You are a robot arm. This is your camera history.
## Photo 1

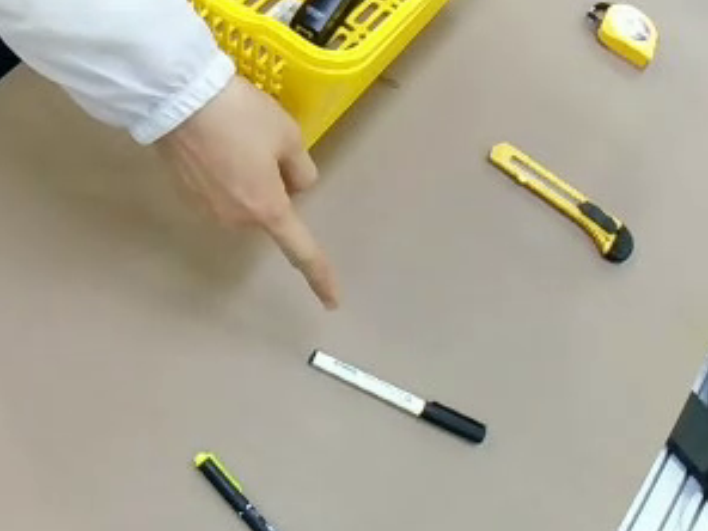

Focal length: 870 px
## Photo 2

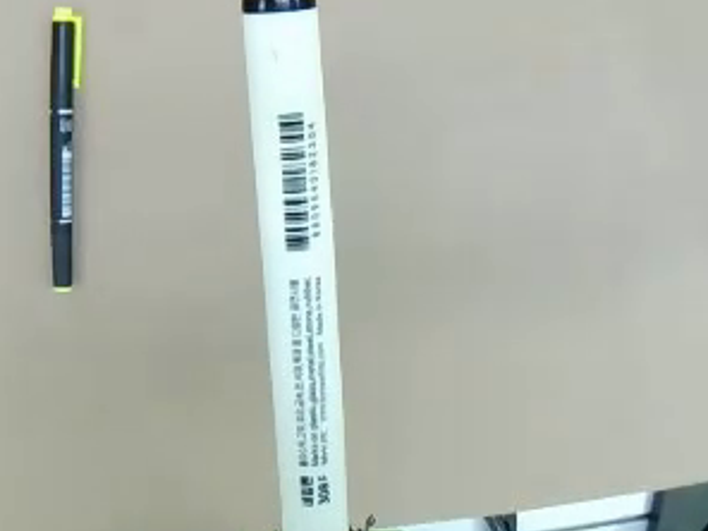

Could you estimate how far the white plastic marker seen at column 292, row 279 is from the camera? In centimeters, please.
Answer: The camera sees the white plastic marker seen at column 292, row 279 at a depth of 11.7 centimeters.
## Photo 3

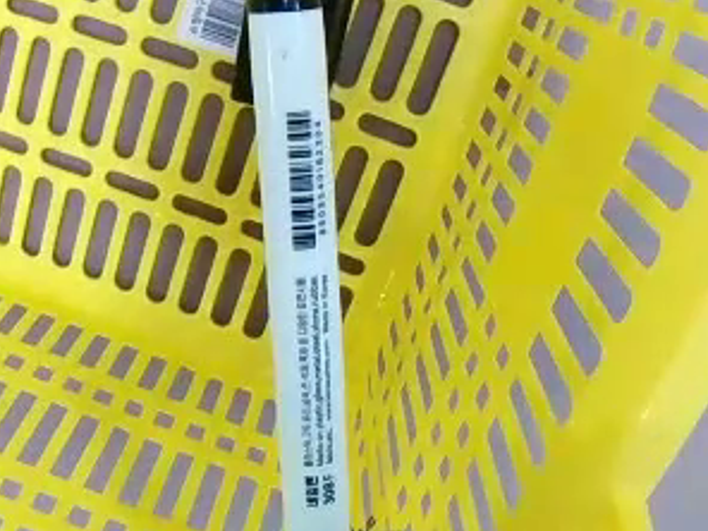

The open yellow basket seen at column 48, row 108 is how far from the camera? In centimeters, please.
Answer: The photo places the open yellow basket seen at column 48, row 108 at a depth of 31.0 centimeters.
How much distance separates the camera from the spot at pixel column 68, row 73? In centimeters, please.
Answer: From the viewpoint of this photo, the spot at pixel column 68, row 73 is 30.6 centimeters away.
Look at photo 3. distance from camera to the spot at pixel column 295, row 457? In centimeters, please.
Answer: The range from the camera to the spot at pixel column 295, row 457 is 12.8 centimeters.
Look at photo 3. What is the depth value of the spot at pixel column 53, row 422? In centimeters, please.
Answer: Measured from the camera, the spot at pixel column 53, row 422 is 28.2 centimeters away.
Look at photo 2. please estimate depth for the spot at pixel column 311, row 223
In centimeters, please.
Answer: The estimated depth of the spot at pixel column 311, row 223 from the camera is 11.5 centimeters.
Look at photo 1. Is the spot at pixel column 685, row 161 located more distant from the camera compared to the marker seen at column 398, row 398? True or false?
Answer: True
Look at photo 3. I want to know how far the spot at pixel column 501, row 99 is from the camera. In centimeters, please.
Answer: The camera is separated from the spot at pixel column 501, row 99 by 27.3 centimeters.
